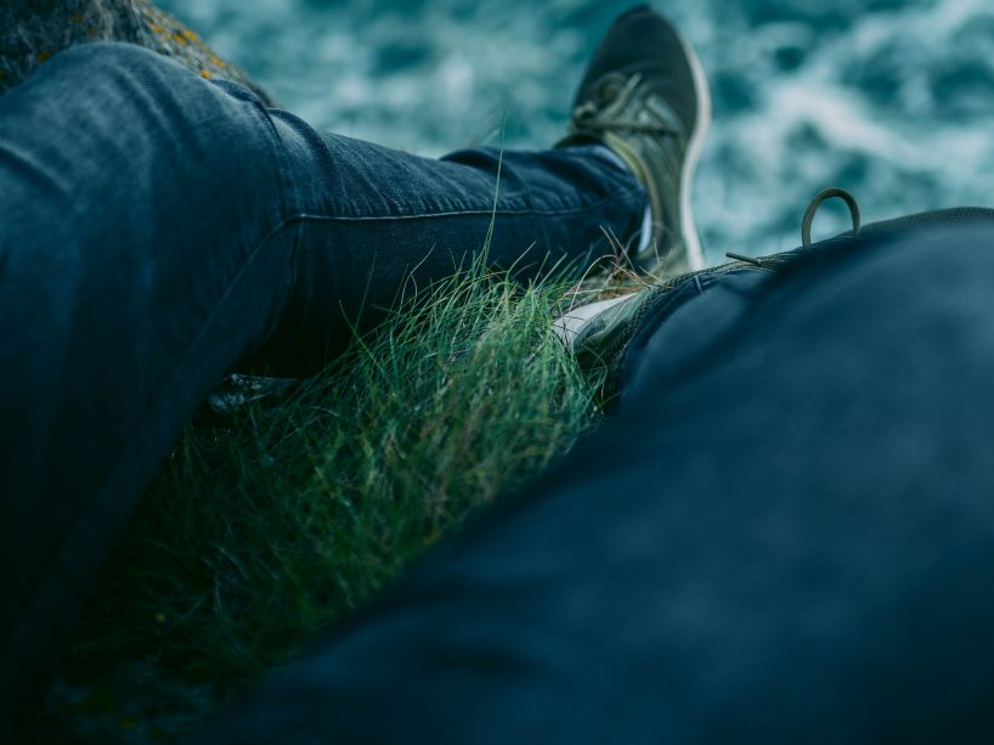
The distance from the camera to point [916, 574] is 23 cm.
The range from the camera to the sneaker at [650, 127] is 77 cm.
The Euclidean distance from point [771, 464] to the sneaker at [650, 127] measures 57 cm.
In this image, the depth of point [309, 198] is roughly 39 cm.
